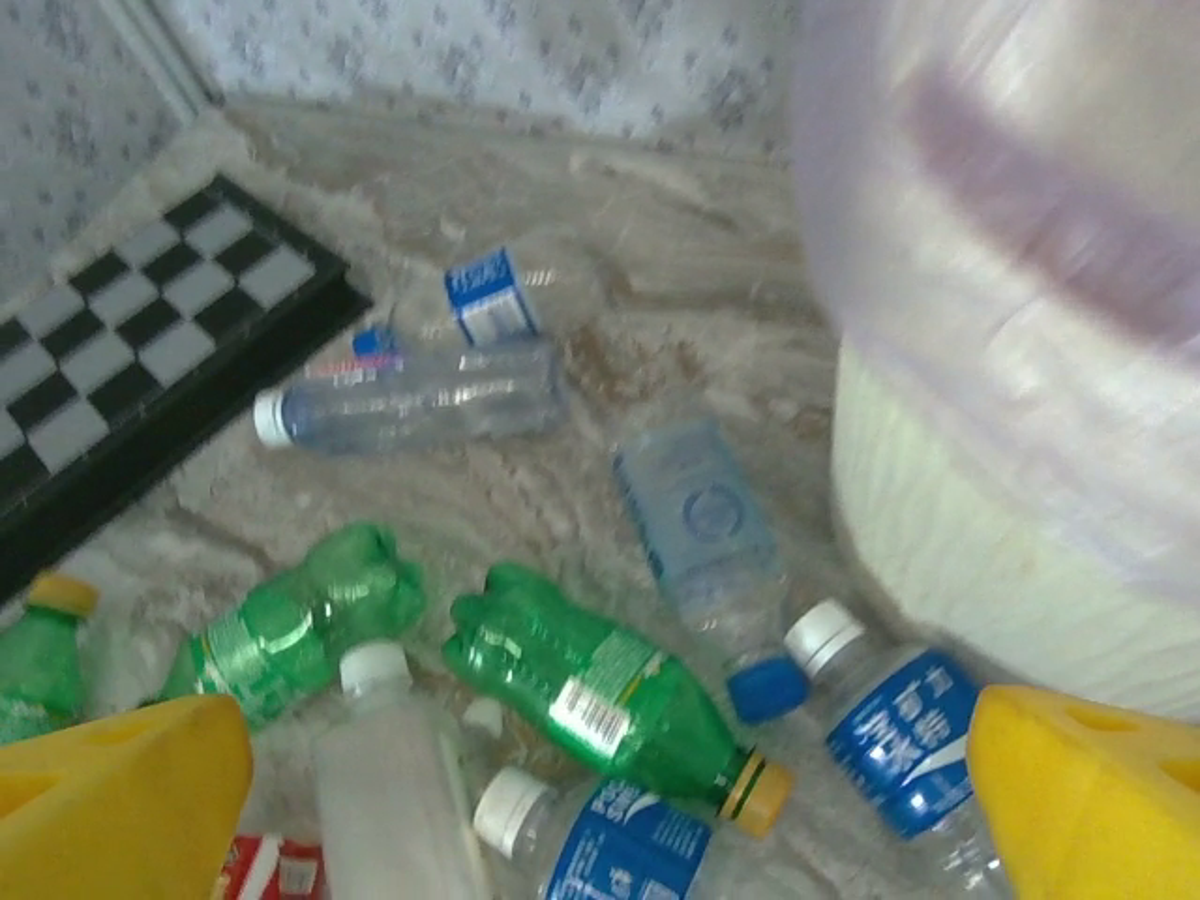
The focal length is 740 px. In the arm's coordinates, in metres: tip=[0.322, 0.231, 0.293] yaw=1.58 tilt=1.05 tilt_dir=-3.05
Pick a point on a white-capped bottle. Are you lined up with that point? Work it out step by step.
White-capped bottle: pixel (893, 704)
Spot straight below the gripper: (701, 872)
Error right in the picture ≈ 0.077 m
Error up in the picture ≈ 0.053 m
Picture right, in the arm's axes = (cos(yaw), sin(yaw)) = (cos(1.58), sin(1.58)) = (-0.009, 1.000)
Picture up, in the arm's axes = (-sin(yaw), cos(yaw)) = (-1.000, -0.009)
Move = error right × picture right + error up × picture up = 0.077 × (-0.009, 1.000) + 0.053 × (-1.000, -0.009) = (-0.054, 0.077) m
New position = tip + move = (0.322, 0.231) + (-0.054, 0.077) = (0.268, 0.308) m
Length of the move = √((-0.054)² + 0.077²) = 0.094 m
Lined up (within 0.02 m)? 0.094 ≥ 0.02, so no
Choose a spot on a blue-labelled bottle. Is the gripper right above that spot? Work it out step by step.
Blue-labelled bottle: pixel (698, 516)
Spot straight below the gripper: (701, 872)
Error right in the picture ≈ 0.011 m
Error up in the picture ≈ 0.142 m
Picture right, in the arm's axes = (cos(yaw), sin(yaw)) = (cos(1.58), sin(1.58)) = (-0.009, 1.000)
Picture up, in the arm's axes = (-sin(yaw), cos(yaw)) = (-1.000, -0.009)
Move = error right × picture right + error up × picture up = 0.011 × (-0.009, 1.000) + 0.142 × (-1.000, -0.009) = (-0.142, 0.010) m
New position = tip + move = (0.322, 0.231) + (-0.142, 0.010) = (0.180, 0.241) m
Length of the move = √((-0.142)² + 0.010²) = 0.142 m
Lined up (within 0.02 m)? 0.142 ≥ 0.02, so no
